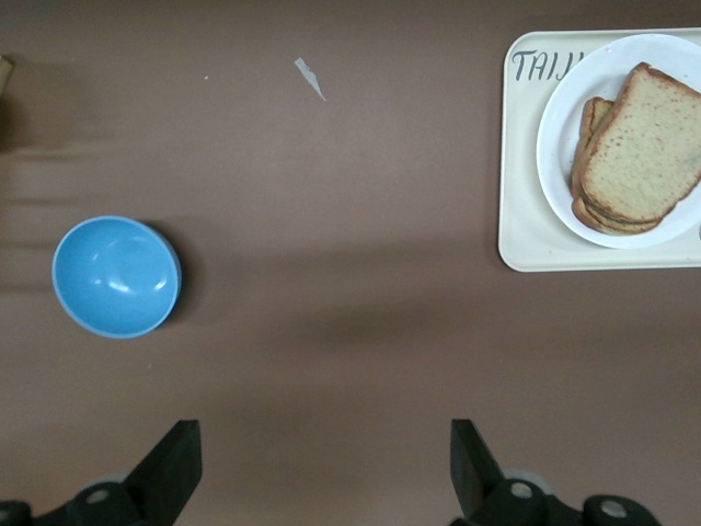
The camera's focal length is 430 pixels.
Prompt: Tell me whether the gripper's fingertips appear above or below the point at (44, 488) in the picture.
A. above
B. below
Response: A

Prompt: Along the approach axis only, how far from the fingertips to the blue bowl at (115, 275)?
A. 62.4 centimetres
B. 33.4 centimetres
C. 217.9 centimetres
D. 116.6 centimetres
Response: B

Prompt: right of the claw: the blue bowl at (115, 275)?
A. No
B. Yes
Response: A

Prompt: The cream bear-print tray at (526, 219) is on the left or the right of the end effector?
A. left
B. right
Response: B

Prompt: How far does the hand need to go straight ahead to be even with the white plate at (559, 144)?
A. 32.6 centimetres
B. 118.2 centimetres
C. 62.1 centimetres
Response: A

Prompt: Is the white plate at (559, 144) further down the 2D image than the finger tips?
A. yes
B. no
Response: B

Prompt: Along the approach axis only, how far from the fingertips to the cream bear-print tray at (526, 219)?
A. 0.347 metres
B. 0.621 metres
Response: A

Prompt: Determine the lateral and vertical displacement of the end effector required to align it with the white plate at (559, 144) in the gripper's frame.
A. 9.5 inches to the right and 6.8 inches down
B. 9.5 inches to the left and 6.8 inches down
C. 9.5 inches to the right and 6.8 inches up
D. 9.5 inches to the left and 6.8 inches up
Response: C

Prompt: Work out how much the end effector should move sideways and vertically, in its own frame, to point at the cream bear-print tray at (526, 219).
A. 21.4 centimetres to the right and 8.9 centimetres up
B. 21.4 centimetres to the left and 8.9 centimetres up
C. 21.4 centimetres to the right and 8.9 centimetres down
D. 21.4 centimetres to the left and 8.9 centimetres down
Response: A

